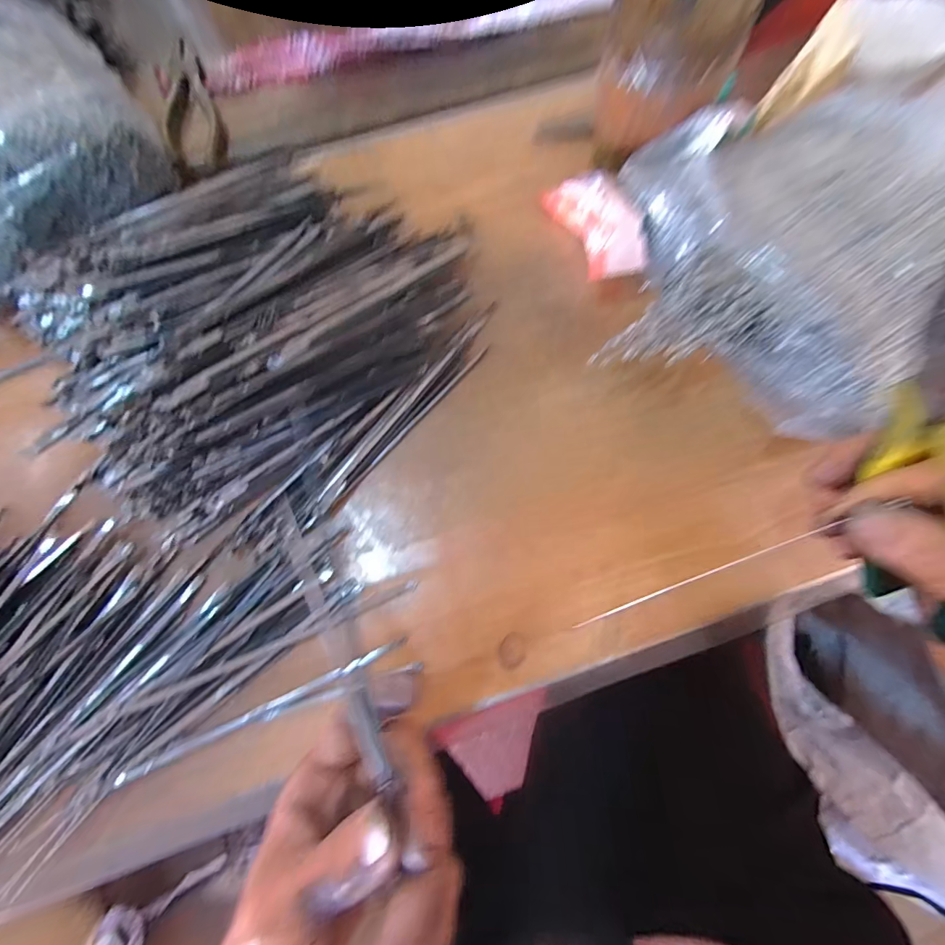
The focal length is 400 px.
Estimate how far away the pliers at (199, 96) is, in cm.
36.1
